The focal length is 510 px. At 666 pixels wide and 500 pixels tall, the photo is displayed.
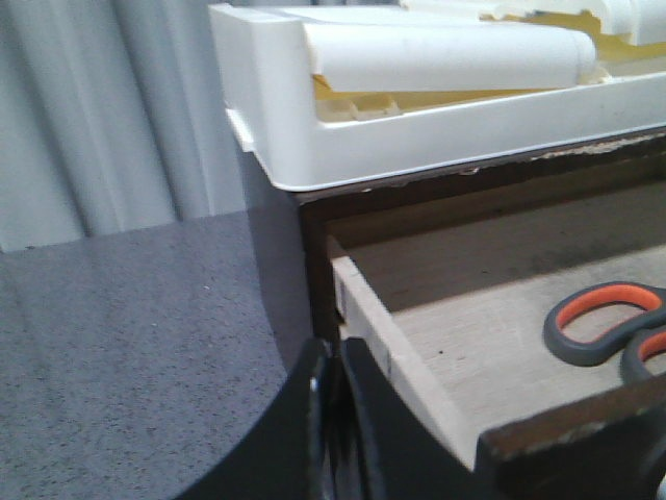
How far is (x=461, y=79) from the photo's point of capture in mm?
229

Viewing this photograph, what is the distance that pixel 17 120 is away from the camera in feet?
2.039

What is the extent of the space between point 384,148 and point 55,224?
59.9cm

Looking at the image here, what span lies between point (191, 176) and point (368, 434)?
2.247 ft

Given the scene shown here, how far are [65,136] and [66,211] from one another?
9.8 centimetres

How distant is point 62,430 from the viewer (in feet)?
1.296

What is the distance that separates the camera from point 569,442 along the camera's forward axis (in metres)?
0.126

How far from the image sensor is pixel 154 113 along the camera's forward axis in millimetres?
675

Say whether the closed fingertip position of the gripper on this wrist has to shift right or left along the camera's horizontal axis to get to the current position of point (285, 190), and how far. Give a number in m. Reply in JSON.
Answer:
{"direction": "left", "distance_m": 0.022}

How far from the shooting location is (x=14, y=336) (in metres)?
0.511

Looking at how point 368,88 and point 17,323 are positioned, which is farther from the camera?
point 17,323

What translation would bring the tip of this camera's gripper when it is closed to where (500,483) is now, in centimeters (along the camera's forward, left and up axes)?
(0.3, -3.9, -2.6)

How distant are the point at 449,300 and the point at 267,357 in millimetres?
219

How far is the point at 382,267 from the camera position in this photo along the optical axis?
0.317 metres

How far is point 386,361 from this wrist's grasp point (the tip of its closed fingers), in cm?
7.8

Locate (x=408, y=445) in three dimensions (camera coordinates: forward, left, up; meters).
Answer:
(0.073, -0.011, -0.031)

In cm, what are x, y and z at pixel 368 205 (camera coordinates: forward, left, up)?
(23.0, -1.6, 1.1)

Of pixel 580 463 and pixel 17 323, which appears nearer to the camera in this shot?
pixel 580 463

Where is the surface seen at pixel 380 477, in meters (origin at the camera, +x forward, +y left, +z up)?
(0.065, -0.006, -0.031)

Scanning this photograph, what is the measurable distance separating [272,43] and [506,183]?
12.6cm

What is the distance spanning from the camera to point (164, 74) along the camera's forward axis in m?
0.658

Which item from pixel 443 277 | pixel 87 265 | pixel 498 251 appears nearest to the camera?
pixel 443 277

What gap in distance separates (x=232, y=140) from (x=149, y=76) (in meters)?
0.129

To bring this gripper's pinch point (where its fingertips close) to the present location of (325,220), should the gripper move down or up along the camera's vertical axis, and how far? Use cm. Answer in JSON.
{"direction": "up", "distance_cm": 3.7}

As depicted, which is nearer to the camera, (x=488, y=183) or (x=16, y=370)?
(x=488, y=183)

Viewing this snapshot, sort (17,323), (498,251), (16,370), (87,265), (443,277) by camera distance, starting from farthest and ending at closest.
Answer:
(87,265) → (17,323) → (16,370) → (498,251) → (443,277)

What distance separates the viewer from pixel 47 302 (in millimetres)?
564
